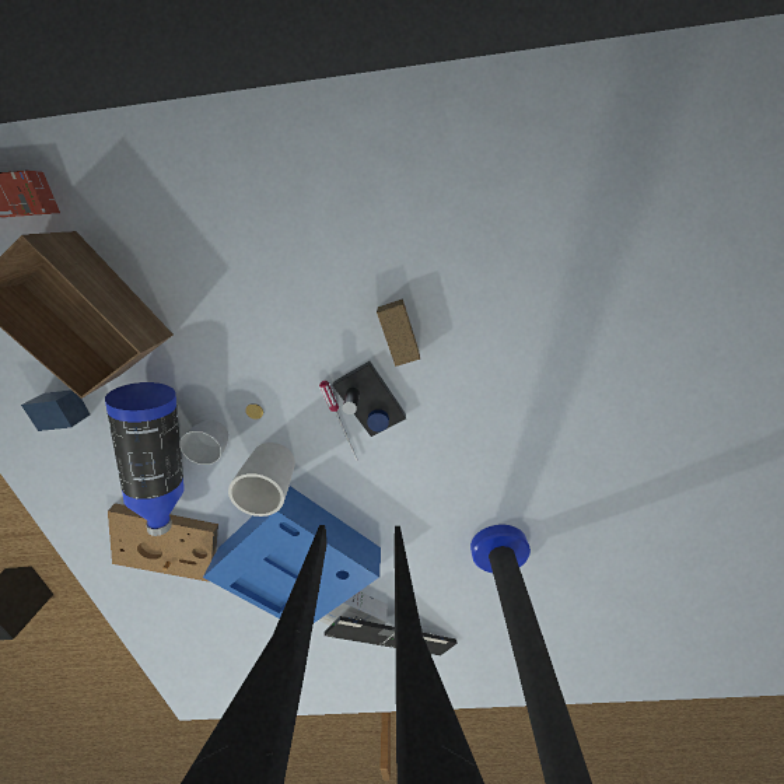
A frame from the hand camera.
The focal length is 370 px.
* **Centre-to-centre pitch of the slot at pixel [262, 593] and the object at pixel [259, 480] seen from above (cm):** 22
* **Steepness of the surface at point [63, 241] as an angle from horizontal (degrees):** 90
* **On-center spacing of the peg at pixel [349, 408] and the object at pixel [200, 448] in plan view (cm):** 21
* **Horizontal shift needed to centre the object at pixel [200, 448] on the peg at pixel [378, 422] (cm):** 23
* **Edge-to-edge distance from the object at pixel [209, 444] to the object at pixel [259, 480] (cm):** 3
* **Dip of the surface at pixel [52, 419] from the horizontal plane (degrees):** 0
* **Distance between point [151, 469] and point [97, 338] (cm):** 17
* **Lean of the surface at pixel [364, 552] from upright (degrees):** 0
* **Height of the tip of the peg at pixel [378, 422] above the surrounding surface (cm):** 1
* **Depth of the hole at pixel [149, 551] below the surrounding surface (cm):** 1
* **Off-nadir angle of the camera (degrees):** 26
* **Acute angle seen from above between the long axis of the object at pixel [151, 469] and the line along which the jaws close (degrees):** 80
